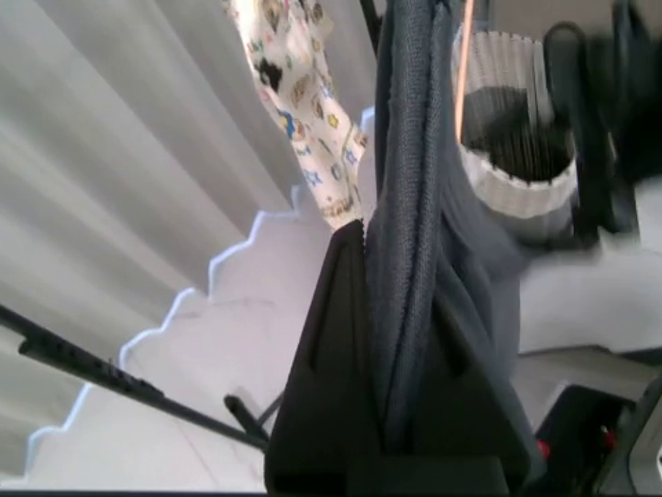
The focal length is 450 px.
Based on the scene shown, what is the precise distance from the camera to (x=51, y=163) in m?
1.075

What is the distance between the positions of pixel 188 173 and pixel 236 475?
33.65 inches

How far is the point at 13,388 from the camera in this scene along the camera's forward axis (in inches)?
49.66

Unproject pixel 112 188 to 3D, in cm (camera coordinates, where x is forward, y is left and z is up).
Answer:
(120.7, 59.4, 16.3)

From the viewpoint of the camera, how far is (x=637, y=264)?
110.1cm

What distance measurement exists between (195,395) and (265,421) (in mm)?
265

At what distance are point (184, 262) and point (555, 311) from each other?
1111 mm

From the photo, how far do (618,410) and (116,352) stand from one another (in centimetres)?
140.8

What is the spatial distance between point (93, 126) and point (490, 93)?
1.047 metres

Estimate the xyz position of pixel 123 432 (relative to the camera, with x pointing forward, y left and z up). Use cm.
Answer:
(132.8, 62.4, -55.5)

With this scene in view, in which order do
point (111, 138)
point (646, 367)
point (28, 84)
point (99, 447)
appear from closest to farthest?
point (646, 367)
point (28, 84)
point (111, 138)
point (99, 447)

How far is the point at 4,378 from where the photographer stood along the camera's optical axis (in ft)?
4.044

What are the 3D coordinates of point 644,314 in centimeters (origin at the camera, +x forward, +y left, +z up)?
(103.3, -73.3, -15.3)

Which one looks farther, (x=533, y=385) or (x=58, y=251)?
(x=58, y=251)

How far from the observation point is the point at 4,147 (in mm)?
995

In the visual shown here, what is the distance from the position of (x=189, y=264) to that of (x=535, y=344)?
3.501ft

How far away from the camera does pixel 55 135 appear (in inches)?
41.61

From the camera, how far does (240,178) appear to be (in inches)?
58.45

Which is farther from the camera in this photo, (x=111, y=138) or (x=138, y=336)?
(x=138, y=336)

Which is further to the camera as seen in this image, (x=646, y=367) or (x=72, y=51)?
(x=72, y=51)

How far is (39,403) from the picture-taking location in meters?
1.335

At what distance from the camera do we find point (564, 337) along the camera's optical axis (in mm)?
1069

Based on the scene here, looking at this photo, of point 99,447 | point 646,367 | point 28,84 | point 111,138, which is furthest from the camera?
point 99,447
